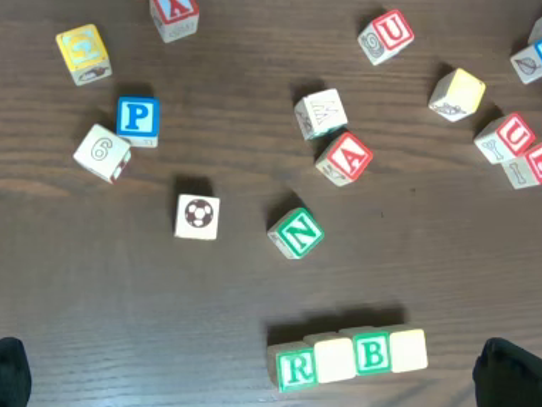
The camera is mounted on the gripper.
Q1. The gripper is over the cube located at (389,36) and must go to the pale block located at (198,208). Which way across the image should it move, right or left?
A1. left

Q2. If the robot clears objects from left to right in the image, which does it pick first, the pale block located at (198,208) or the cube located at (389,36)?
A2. the pale block

